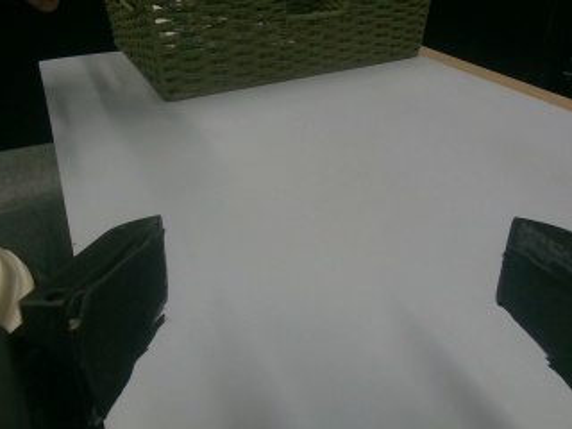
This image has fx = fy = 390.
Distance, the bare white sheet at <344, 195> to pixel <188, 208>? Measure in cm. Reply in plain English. Straight line: 11.4cm.
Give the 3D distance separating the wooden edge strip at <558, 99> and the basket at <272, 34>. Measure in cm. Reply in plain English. Best guess: 33.0cm.
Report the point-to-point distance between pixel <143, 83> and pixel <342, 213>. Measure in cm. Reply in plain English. About 32.6cm, straight-line.
